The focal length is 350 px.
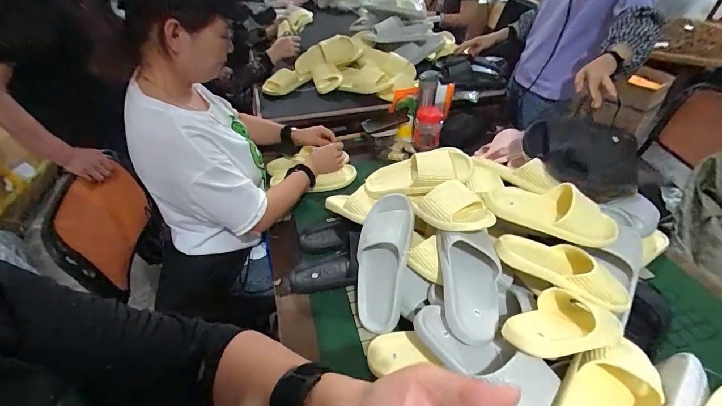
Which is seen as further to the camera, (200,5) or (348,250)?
(348,250)

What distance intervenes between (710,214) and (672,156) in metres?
0.63

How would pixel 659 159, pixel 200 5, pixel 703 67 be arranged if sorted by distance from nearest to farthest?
pixel 200 5 < pixel 659 159 < pixel 703 67

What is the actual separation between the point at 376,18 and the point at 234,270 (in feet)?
4.07

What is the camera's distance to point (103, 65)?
76.7 cm

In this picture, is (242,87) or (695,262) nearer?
(695,262)

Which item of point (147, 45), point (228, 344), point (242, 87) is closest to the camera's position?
point (228, 344)

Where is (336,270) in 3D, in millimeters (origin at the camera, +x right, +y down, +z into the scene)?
(-52, 147, 761)

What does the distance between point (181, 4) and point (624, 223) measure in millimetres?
950

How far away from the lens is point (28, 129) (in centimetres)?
83.3

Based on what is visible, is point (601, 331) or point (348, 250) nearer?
point (601, 331)

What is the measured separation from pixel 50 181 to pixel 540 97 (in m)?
2.15

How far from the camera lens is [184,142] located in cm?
69.9

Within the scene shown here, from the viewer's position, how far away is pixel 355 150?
45.96 inches

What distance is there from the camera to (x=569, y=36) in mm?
1093

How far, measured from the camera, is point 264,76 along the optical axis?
49.45 inches

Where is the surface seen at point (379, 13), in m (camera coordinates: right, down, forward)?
(0.080, -0.819, 1.517)

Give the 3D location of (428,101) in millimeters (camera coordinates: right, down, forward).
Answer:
(226, -337, 1170)

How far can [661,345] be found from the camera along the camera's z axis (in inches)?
25.20

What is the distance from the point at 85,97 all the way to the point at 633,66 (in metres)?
1.36

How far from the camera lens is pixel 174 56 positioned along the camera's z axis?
70.9cm

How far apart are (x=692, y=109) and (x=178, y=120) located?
171.3 cm

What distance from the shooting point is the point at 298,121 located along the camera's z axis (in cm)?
117.5
